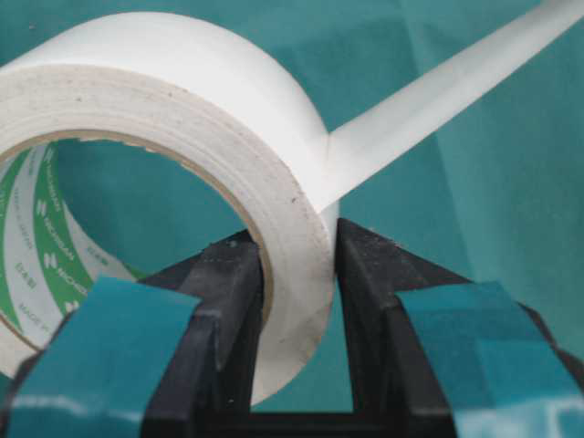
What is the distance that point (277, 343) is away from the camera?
144mm

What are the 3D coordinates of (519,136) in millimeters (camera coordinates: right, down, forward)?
(134, -44, 325)

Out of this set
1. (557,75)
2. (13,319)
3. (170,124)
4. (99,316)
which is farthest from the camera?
(557,75)

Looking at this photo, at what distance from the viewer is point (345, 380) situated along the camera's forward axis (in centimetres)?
33.7

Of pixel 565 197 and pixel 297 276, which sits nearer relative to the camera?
pixel 297 276

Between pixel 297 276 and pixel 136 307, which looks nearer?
pixel 136 307

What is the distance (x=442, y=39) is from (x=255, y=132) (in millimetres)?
250

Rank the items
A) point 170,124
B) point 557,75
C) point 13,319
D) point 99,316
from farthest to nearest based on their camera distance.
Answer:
point 557,75 > point 13,319 > point 170,124 > point 99,316

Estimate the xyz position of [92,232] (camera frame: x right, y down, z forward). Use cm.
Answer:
(-11.5, 1.0, 35.2)

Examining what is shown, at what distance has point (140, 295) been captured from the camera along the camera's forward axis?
0.291 feet

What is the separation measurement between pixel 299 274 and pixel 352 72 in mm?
229

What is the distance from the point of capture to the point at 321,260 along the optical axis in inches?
5.10

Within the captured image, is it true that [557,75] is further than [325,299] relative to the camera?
Yes

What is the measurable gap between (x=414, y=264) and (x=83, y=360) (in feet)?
0.21

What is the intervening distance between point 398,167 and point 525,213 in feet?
0.25

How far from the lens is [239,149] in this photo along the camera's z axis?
4.55 inches

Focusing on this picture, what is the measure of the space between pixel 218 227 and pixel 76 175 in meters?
0.09

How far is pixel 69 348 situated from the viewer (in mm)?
77

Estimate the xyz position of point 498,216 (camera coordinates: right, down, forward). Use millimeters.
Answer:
(123, 1, 328)

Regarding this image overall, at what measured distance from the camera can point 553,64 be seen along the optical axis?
0.32m

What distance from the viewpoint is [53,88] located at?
0.364 feet

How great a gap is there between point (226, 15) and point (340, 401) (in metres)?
0.24

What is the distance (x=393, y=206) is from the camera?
1.099 ft
